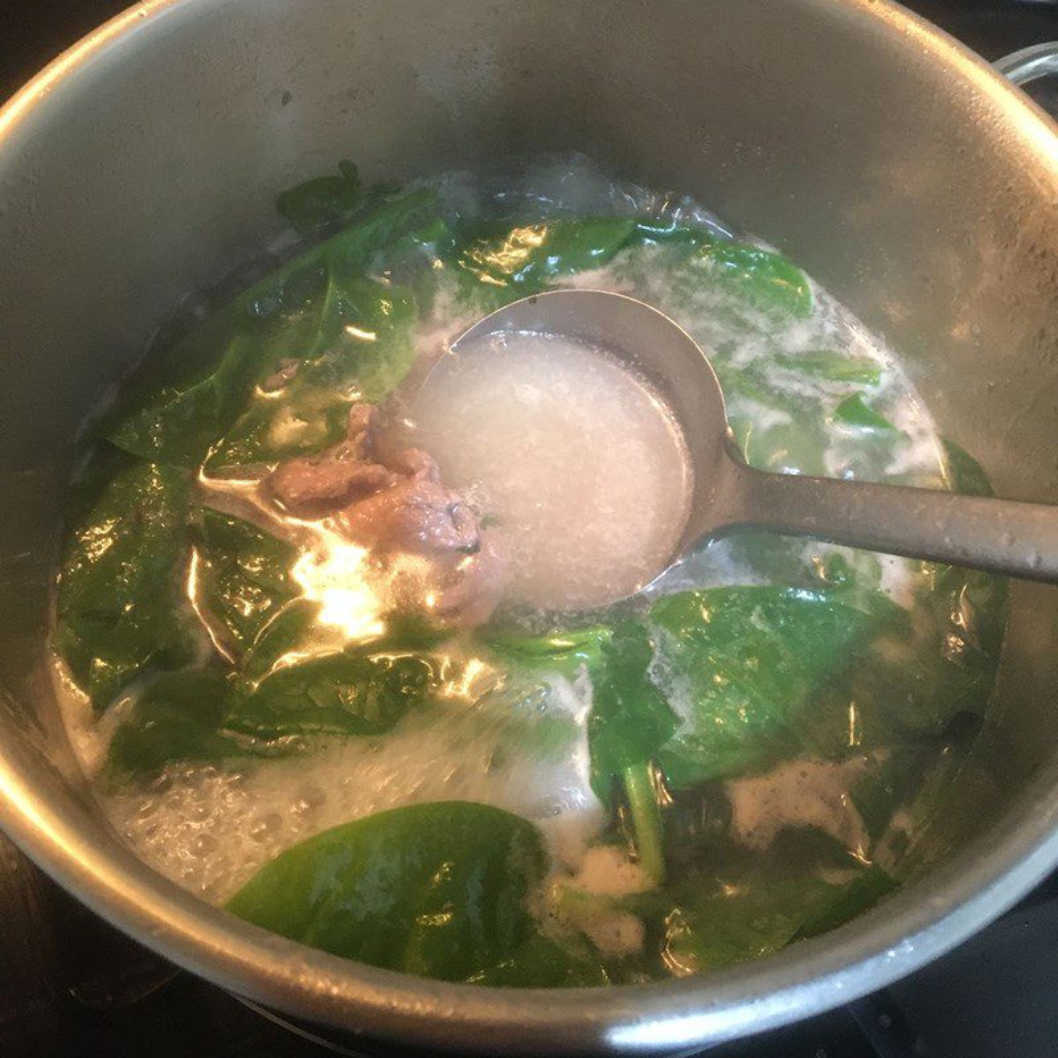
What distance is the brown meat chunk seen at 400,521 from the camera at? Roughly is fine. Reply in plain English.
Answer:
That's 36 cm.
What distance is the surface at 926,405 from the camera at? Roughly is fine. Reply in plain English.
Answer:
That's 39 cm.
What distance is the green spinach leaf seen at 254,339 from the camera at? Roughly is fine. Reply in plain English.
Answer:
That's 39 cm.
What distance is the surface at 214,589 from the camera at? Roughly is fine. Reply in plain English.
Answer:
That's 35 cm.
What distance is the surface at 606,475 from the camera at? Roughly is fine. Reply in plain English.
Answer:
That's 38 cm.
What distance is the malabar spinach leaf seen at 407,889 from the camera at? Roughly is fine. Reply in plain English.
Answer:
That's 30 cm.
